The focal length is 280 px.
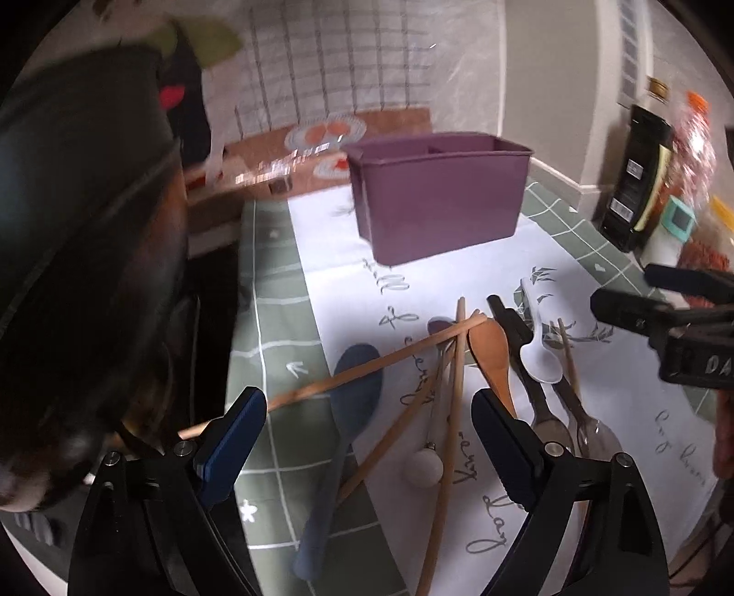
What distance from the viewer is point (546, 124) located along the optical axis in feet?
0.98

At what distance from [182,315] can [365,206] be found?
0.681 feet

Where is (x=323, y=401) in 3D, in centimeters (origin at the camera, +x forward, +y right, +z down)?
(18.0, -3.0, 6.1)

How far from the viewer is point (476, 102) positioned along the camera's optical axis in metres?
0.35

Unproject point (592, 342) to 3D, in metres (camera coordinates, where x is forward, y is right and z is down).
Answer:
(0.188, 0.195, 0.029)

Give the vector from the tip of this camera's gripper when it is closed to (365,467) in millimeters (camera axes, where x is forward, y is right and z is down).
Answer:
(17, -1, 58)

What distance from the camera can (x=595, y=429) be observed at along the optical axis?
134 mm

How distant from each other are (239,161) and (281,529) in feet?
1.35

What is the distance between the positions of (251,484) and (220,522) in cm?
4.3

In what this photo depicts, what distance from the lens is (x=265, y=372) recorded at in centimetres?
18.8

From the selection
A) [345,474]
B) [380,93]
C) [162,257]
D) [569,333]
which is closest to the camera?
[162,257]

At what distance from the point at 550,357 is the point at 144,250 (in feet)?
0.84

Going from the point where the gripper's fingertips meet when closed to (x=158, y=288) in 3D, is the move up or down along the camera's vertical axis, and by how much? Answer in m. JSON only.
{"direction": "up", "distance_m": 0.045}

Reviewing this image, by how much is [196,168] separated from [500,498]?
0.48 meters

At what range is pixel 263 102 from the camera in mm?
279

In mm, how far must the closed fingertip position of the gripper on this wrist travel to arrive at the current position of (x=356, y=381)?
64

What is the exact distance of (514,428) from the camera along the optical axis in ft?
0.25

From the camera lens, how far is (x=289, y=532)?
0.12 meters

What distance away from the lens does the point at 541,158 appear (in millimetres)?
343

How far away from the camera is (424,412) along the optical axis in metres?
0.17

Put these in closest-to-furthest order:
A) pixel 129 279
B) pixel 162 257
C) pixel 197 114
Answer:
pixel 129 279 < pixel 162 257 < pixel 197 114

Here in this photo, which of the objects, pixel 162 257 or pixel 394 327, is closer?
pixel 162 257

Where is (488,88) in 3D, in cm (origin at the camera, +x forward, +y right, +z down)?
(33.4, 20.3, -37.4)

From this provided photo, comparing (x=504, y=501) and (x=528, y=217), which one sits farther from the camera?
(x=528, y=217)

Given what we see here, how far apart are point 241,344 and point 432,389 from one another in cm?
14.8

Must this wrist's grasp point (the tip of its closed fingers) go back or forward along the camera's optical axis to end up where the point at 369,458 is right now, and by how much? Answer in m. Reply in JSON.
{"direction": "forward", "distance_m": 0.021}

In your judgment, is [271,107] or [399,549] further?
[271,107]
